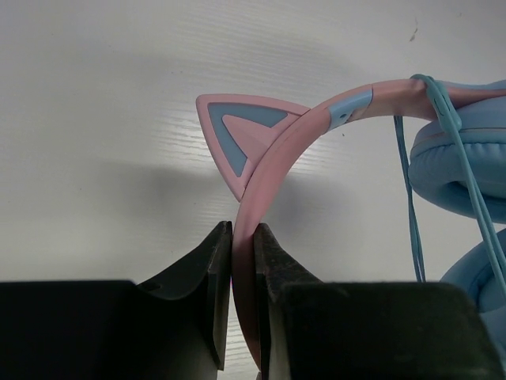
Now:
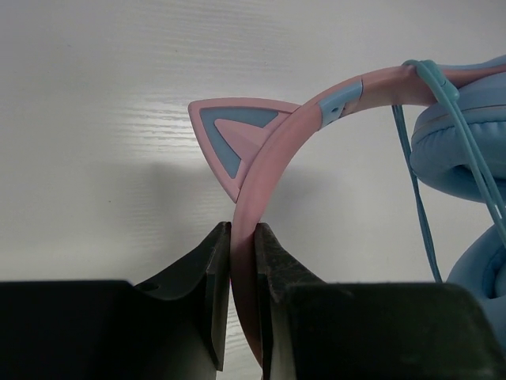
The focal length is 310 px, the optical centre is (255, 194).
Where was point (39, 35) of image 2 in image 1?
[161, 62]
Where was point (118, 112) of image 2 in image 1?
hidden
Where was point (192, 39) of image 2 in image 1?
[277, 73]
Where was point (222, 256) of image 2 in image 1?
on the gripper
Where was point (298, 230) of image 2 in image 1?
[348, 251]
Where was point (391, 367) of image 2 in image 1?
on the gripper
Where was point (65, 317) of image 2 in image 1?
on the gripper
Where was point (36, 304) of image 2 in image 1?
on the gripper
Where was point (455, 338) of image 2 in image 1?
on the gripper
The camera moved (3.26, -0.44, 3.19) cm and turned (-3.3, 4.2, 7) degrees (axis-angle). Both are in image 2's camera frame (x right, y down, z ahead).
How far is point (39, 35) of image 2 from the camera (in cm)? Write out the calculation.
Match in image 1: (161, 62)
Lens distortion: small
Corrected for the turn = (161, 62) rotated by (3.3, -4.2, -7) degrees = (115, 51)
Shift in x = 115 − 39 = 76 px
Pixels from centre = 115 − 255 = -140 px
Depth = (focal length × move right − pixels from centre × move ahead) / shift = (310 × 3.26 − (-140) × 3.19) / 76 = (1010.6 − (-446.6)) / 76 = 1457.2 / 76 = 19.2 cm
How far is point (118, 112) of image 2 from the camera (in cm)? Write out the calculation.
Match in image 1: hidden, so can't triangulate
Depth ≈ 20.5 cm
